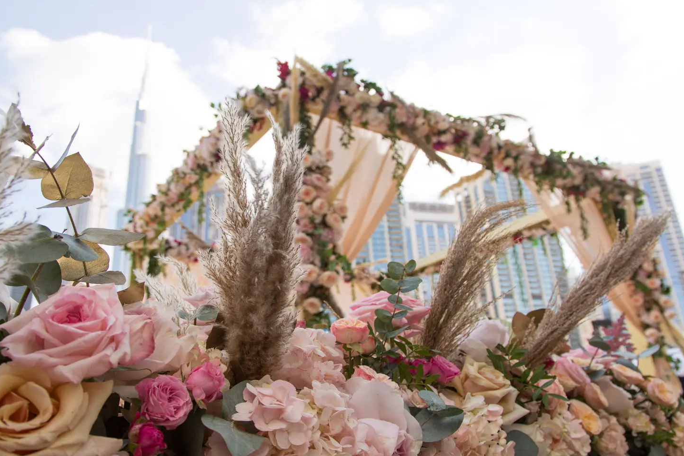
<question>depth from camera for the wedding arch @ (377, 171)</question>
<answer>approx. 291.6 centimeters</answer>
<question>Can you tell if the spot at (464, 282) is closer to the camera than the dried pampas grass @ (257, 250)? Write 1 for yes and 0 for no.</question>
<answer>0</answer>
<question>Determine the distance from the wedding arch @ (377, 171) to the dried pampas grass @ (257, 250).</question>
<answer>approx. 221.9 centimeters</answer>
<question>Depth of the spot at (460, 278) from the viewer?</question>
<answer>approx. 95.5 centimeters</answer>
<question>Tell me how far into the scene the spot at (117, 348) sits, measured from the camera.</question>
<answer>approx. 74.8 centimeters</answer>
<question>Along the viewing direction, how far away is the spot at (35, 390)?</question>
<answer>approx. 73.1 centimeters</answer>
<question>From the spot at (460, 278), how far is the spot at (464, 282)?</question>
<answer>approx. 1.0 centimeters</answer>
